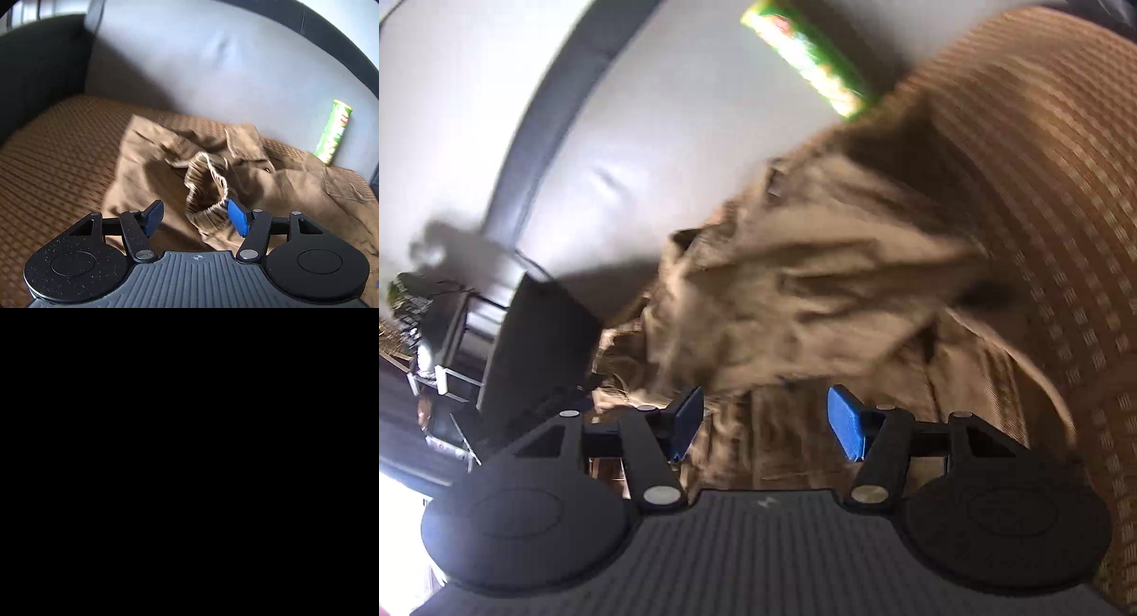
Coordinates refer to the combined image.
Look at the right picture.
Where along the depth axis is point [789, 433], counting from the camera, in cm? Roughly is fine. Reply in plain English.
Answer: Along the camera's viewing axis, point [789, 433] is 27 cm out.
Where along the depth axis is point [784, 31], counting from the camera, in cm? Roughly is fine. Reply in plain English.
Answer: Along the camera's viewing axis, point [784, 31] is 36 cm out.
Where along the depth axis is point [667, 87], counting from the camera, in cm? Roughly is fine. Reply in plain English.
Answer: Along the camera's viewing axis, point [667, 87] is 46 cm out.
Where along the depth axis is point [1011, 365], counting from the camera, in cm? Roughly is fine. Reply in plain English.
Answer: Along the camera's viewing axis, point [1011, 365] is 17 cm out.
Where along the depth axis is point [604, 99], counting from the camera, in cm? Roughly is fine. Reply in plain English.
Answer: Along the camera's viewing axis, point [604, 99] is 48 cm out.
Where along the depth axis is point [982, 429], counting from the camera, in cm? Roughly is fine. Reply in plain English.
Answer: Along the camera's viewing axis, point [982, 429] is 7 cm out.
